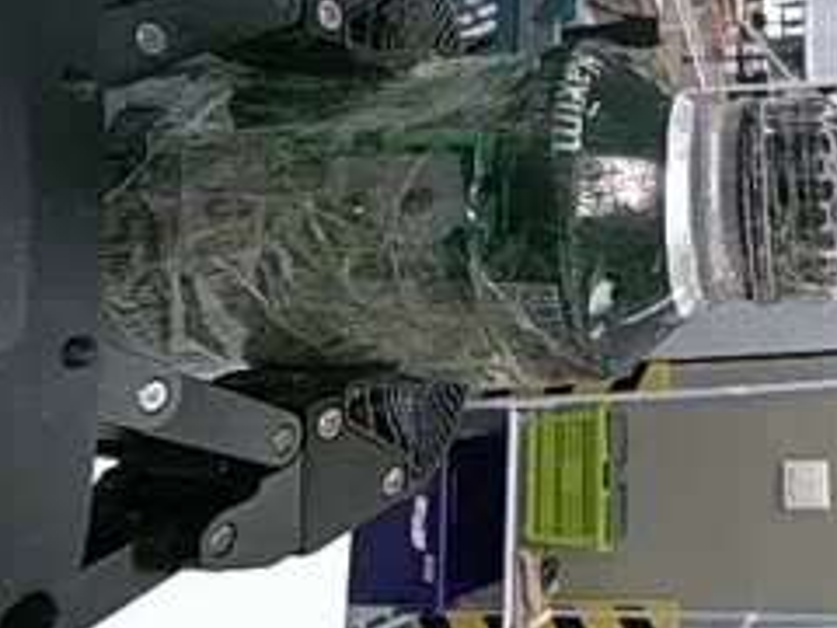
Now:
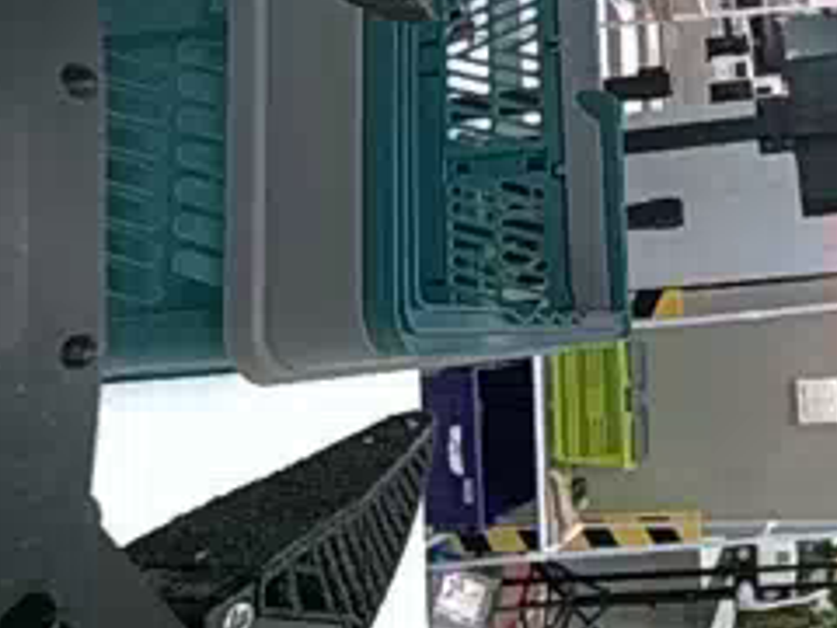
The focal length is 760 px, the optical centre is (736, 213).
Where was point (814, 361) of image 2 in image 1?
[802, 441]
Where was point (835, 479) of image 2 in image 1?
[821, 571]
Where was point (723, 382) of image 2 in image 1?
[707, 461]
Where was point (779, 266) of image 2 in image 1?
[769, 342]
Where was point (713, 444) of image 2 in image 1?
[694, 528]
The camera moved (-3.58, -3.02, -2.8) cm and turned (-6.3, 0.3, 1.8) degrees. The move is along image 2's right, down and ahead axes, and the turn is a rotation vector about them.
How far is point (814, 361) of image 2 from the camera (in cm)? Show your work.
Same point in image 1: (802, 441)
Lens distortion: small
Without the rotation = (802, 441) rotated by (6.3, -0.3, -1.8) degrees = (802, 350)
Parallax in x = 802 - 814 = -12 px
Pixels from centre = 802 - 736 = 66 px
Depth = (focal length · move right - pixels from centre · move ahead) / parallax = (760 · (-3.58) - 66 · (-2.8)) / (-12) = (-2720.8 - (-184.8)) / (-12) = -2536 / (-12) = 211.3 cm
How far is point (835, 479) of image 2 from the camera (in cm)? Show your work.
Same point in image 1: (821, 571)
Lens distortion: small
Without the rotation = (821, 571) rotated by (6.3, -0.3, -1.8) degrees = (823, 471)
Parallax in x = 823 - 835 = -12 px
Pixels from centre = 823 - 736 = 87 px
Depth = (focal length · move right - pixels from centre · move ahead) / parallax = (760 · (-3.58) - 87 · (-2.8)) / (-12) = (-2720.8 - (-243.6)) / (-12) = -2477.2 / (-12) = 206.4 cm
